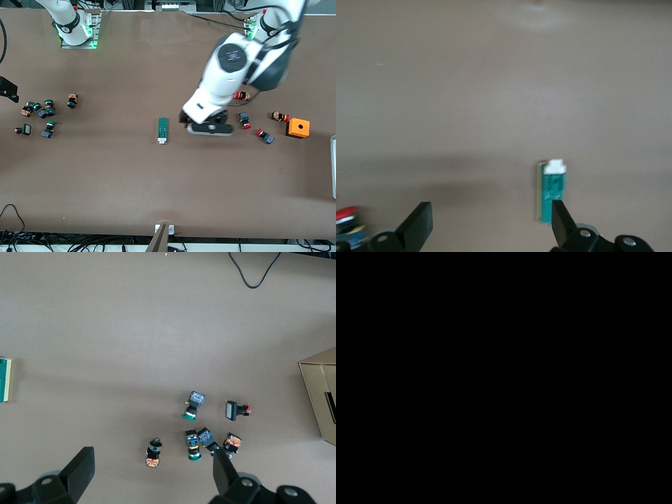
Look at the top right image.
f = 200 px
(1) I'm wondering whether the load switch at pixel (553, 191) is less wide than 0.038 metres.
Solution: Nope
(2) i need the depth for the load switch at pixel (553, 191)
Solution: 0.401 metres
(3) Need to know how long the load switch at pixel (553, 191) is before moving on.
Solution: 0.133 metres
